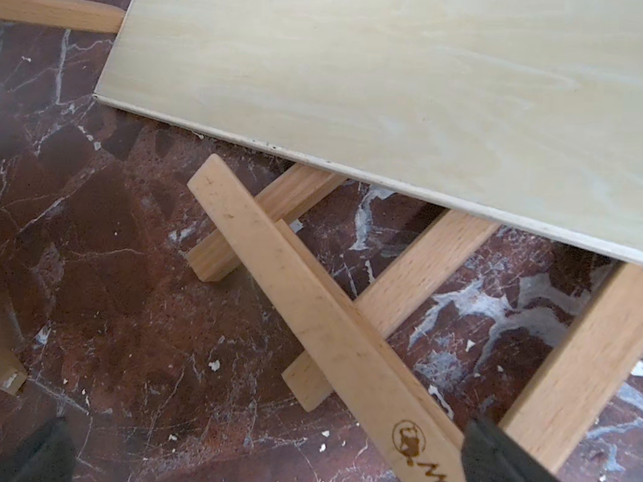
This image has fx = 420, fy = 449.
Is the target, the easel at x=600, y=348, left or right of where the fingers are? Right
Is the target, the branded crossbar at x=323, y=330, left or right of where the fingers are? Right
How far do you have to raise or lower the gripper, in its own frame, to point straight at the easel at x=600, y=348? 2.1 cm down
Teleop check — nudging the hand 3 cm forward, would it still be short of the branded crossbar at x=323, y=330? Yes
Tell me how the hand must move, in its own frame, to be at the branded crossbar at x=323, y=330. 2.1 cm right, then 2.4 cm down, then 5.9 cm forward
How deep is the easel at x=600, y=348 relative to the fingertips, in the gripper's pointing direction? 4.6 cm
